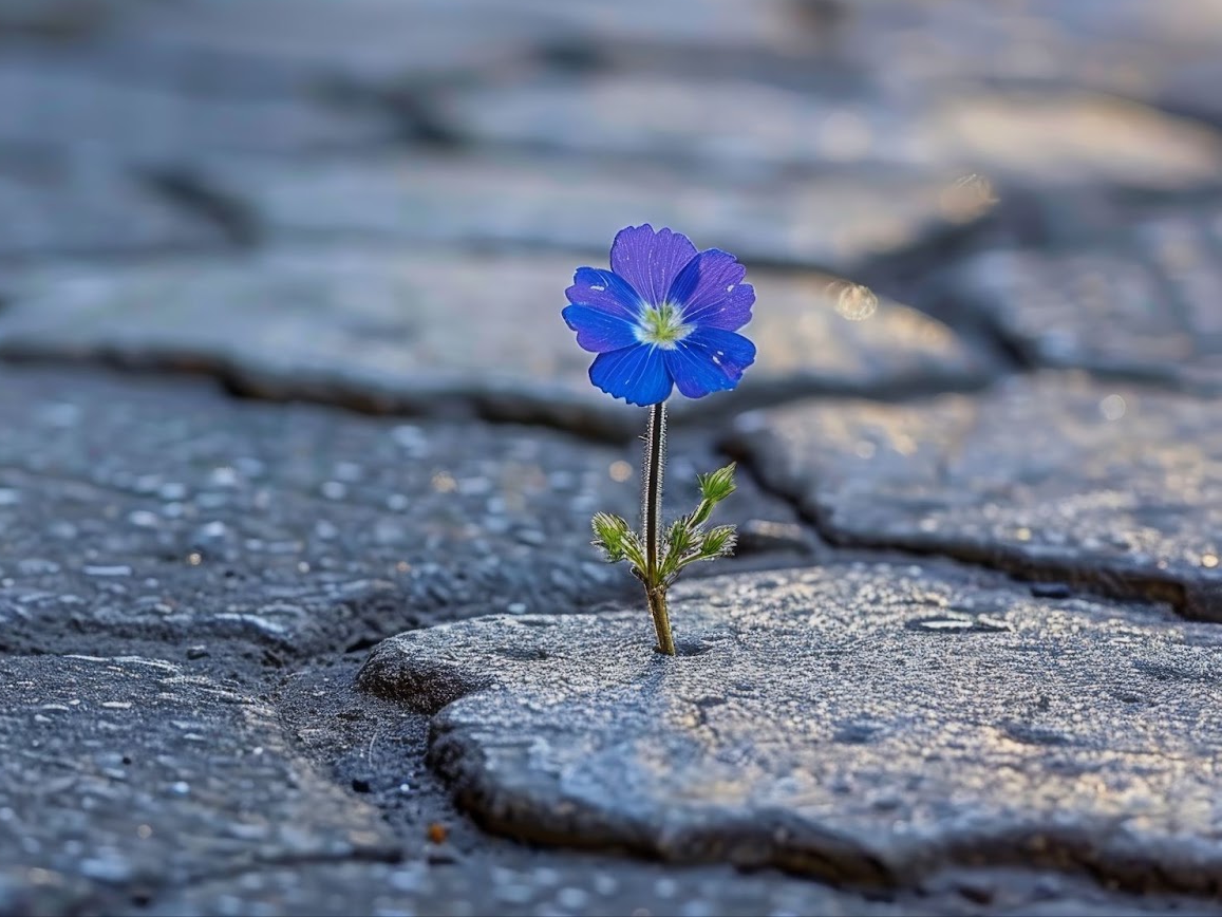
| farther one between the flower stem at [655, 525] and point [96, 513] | Point [96, 513] |
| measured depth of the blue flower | 0.363 metres |
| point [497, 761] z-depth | 0.340 metres |
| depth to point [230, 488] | 0.460 metres |
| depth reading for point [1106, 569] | 0.413 metres |
